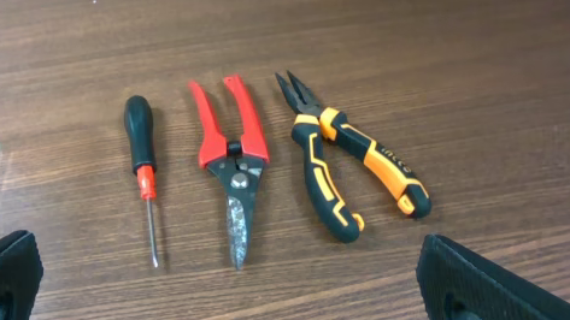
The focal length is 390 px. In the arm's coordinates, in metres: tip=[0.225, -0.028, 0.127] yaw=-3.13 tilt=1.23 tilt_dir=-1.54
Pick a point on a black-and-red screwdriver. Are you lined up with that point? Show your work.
Black-and-red screwdriver: pixel (144, 177)
Spot straight below the gripper: below the picture
Gap right in the picture ≈ -0.068 m
Gap up in the picture ≈ 0.119 m
Picture right, in the arm's axes = (cos(yaw), sin(yaw)) = (cos(-3.13), sin(-3.13)) = (-1.000, -0.012)
Picture up, in the arm's axes = (-sin(yaw), cos(yaw)) = (0.012, -1.000)
Move = gap right × picture right + gap up × picture up = -0.068 × (-1.000, -0.012) + 0.119 × (0.012, -1.000) = (0.069, -0.118) m
New position = tip + move = (0.225, -0.028) + (0.069, -0.118) = (0.294, -0.146) m
Length of the move = √(0.069² + (-0.118)²) = 0.137 m
Lined up (within 0.02 m)? 0.137 ≥ 0.02, so no
